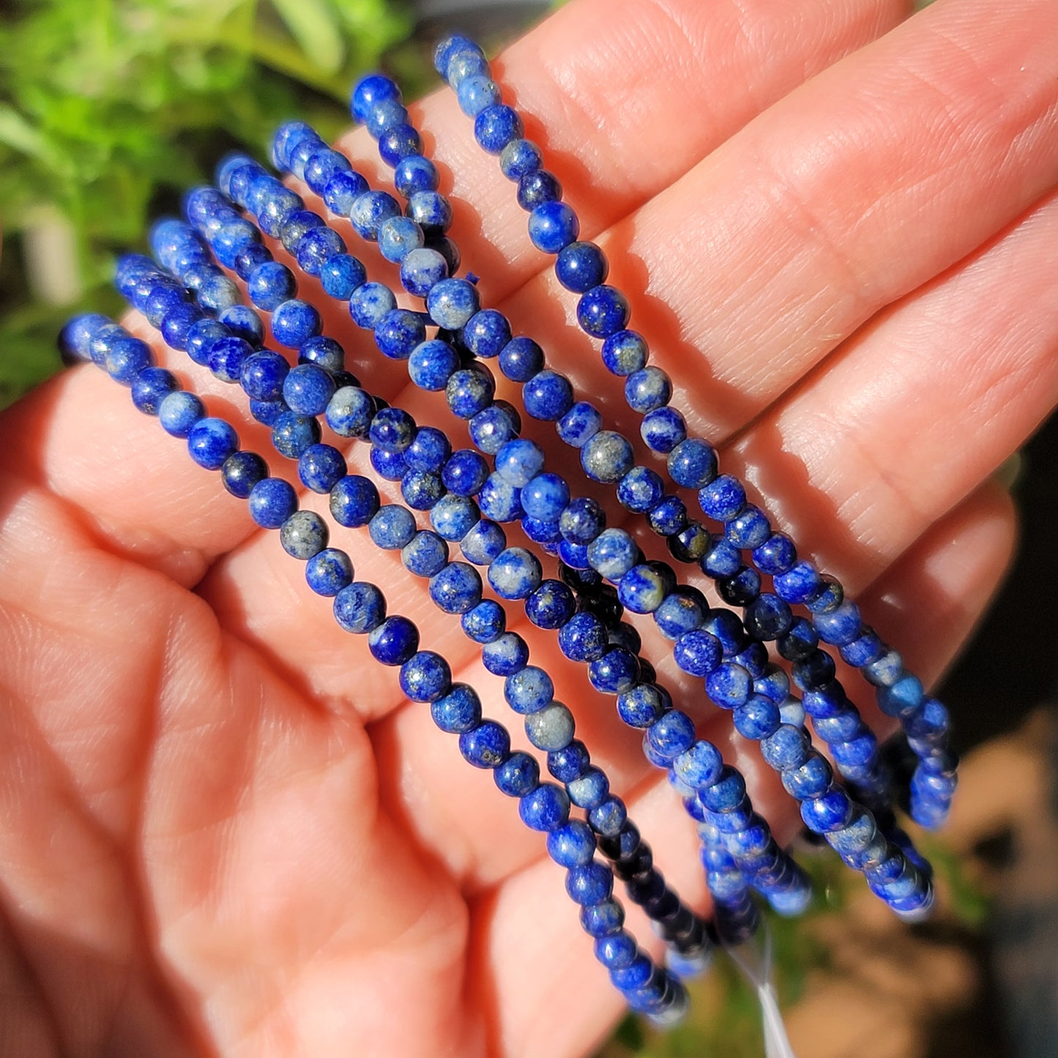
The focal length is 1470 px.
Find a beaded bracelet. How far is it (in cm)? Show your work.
Location: (542, 518)
Endpoints: (223, 162), (912, 917)
Apparent span = √((912 − 223)² + (917 − 162)²) = 1022 px
Actual span ≈ 8.5 cm
Depth = focal length × actual span ÷ apparent span = 1470 × 8.5 ÷ 1022 = 12.2 cm
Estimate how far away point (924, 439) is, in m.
0.133
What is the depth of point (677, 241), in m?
0.129
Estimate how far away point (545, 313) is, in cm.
13.2
